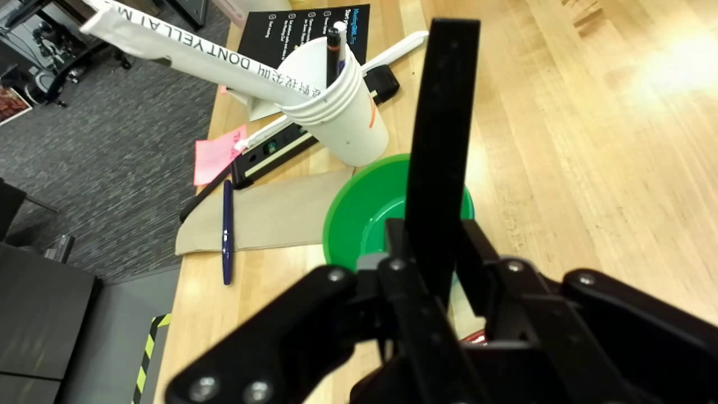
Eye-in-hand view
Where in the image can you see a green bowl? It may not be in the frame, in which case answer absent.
(348, 224)

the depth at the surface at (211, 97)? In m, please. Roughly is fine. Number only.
2.7

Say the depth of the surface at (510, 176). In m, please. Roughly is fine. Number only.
0.3

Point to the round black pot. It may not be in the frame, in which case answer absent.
absent

